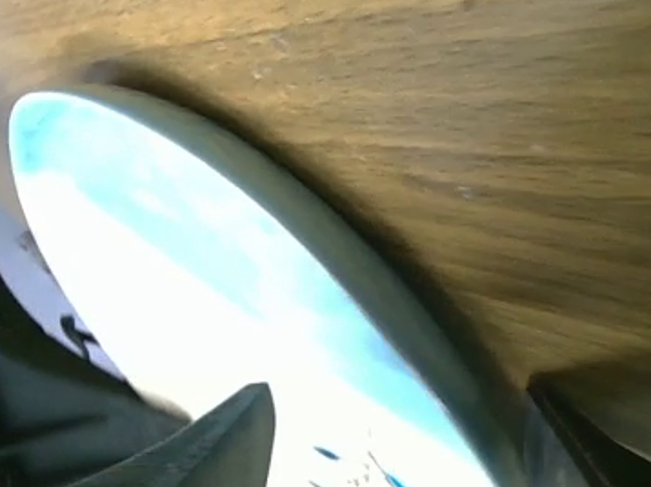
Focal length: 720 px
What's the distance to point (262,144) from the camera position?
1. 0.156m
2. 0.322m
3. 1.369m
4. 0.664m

1.

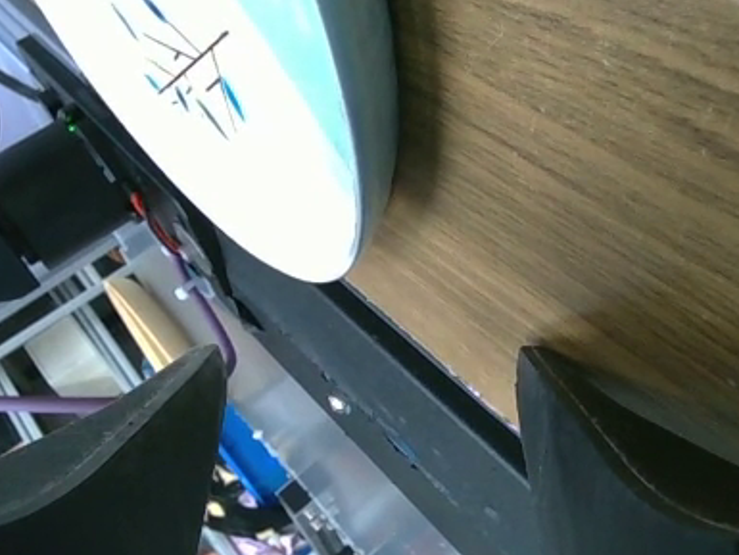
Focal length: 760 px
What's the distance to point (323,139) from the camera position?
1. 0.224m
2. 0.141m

2.

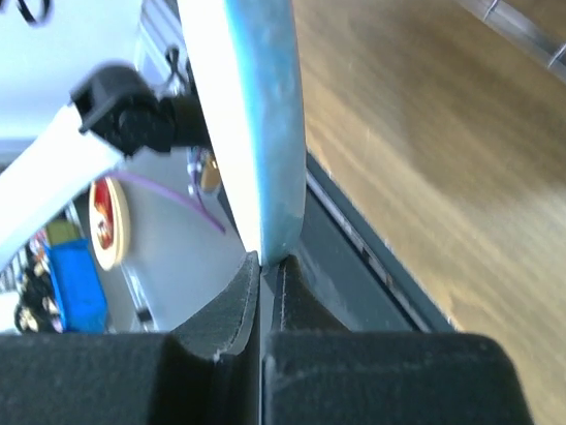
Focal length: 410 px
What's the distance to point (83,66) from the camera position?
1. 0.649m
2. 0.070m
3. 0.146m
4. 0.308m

1.

